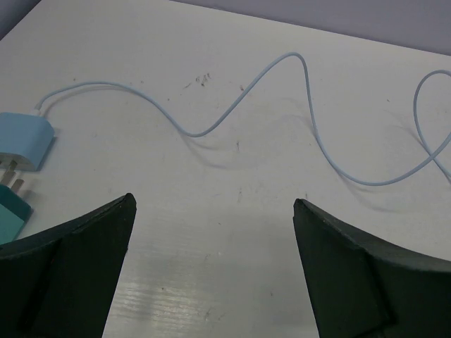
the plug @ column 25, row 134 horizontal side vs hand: left
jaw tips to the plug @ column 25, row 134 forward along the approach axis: 9 centimeters
